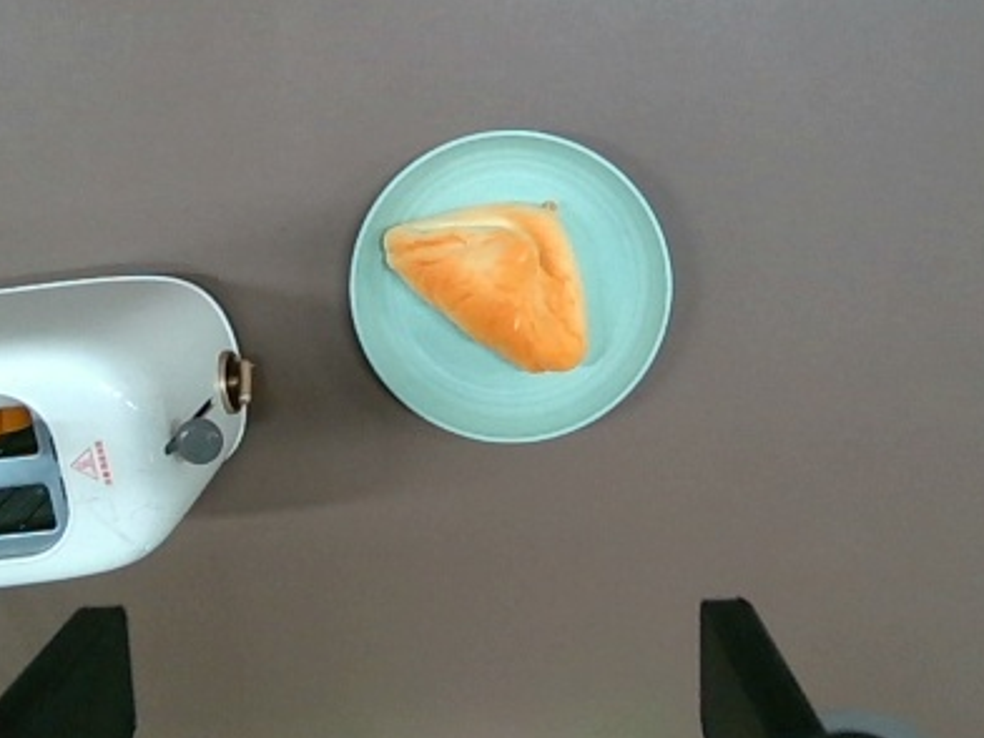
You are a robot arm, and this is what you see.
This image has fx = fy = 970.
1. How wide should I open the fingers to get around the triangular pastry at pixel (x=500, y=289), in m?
around 0.094 metres
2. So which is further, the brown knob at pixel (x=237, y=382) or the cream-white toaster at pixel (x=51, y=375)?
the brown knob
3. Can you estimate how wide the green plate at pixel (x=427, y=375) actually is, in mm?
around 203 millimetres
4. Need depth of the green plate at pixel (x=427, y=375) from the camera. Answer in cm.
around 63.1 centimetres
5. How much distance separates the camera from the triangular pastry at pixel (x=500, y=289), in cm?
around 57.9 centimetres
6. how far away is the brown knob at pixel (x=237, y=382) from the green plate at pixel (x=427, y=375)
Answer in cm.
around 12.1 centimetres
